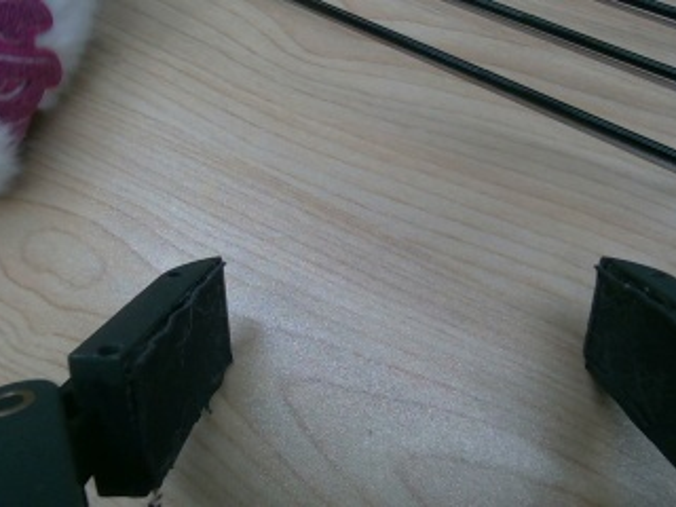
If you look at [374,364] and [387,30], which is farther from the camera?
[387,30]

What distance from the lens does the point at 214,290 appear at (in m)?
0.082

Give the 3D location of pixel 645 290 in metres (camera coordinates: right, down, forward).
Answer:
(0.048, 0.006, 0.069)

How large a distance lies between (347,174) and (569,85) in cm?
7.6

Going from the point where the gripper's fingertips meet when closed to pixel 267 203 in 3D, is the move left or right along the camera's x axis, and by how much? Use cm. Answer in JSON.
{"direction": "left", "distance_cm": 3.5}

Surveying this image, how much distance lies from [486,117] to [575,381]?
0.077m

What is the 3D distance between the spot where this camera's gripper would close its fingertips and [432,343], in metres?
0.018

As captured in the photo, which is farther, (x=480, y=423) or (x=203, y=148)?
(x=203, y=148)

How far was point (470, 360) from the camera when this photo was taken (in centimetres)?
9.8

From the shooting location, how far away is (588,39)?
5.67 inches

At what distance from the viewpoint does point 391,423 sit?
3.66 inches

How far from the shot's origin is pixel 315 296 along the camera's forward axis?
0.353 feet

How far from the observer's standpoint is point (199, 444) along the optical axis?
94 millimetres

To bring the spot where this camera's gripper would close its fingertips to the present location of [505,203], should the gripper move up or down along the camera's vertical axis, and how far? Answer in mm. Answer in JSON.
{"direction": "up", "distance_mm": 19}

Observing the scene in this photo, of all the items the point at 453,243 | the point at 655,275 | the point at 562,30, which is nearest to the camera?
the point at 655,275

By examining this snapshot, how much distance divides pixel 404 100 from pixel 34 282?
0.358 ft

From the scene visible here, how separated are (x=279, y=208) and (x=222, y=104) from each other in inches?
1.70

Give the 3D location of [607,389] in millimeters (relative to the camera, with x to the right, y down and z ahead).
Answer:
(52, 27, 85)

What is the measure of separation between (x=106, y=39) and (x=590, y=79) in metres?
0.159

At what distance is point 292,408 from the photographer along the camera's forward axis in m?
0.096

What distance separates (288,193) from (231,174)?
17 mm

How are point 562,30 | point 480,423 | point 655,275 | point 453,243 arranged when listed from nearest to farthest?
point 655,275 < point 480,423 < point 453,243 < point 562,30

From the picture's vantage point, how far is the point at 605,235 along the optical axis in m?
0.111

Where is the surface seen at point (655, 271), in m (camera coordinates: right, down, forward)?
(0.053, 0.003, 0.073)

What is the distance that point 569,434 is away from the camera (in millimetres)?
90

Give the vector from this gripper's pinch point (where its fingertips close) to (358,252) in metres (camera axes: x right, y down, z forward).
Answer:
(-0.011, -0.007, 0.001)

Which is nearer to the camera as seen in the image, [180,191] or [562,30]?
[180,191]
